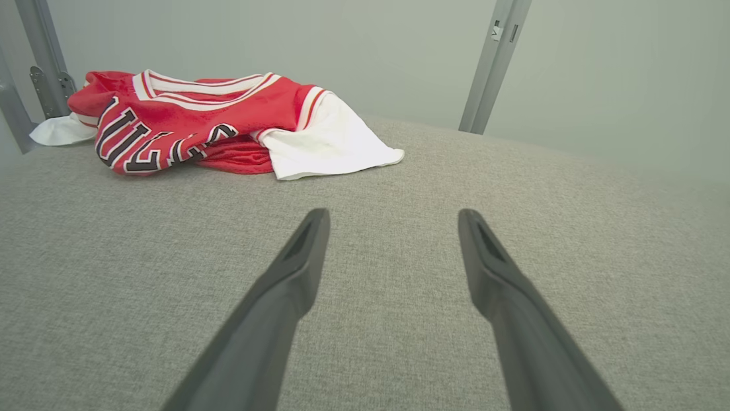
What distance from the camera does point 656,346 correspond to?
0.198 metres

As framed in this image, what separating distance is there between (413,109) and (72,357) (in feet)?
2.211

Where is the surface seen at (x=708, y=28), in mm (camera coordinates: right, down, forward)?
(715, -371, 590)

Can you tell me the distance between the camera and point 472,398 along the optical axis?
0.166 meters

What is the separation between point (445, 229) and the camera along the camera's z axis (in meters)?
0.257

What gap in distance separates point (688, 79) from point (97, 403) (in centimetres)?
105.5

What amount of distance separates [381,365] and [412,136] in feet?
0.924

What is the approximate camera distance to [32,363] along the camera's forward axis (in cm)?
15.5

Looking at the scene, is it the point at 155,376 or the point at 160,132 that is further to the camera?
the point at 160,132

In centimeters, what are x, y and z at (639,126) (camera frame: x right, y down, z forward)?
(66.0, -19.1, 72.1)

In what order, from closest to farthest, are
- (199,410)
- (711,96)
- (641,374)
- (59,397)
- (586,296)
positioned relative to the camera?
1. (199,410)
2. (59,397)
3. (641,374)
4. (586,296)
5. (711,96)

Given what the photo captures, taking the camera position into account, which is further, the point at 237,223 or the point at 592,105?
the point at 592,105

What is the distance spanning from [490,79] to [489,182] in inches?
17.78

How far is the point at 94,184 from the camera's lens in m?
0.255

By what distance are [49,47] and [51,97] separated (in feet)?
0.363

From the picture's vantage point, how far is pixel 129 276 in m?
0.196

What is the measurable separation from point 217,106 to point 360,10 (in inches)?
15.76

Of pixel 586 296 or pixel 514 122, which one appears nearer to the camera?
pixel 586 296

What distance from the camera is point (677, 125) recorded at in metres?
0.716

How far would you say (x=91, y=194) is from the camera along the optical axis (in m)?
0.245

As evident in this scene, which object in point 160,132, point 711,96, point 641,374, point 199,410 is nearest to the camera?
point 199,410

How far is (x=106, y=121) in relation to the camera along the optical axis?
256 mm

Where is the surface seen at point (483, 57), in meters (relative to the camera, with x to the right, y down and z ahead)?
(0.244, -0.307, 0.647)
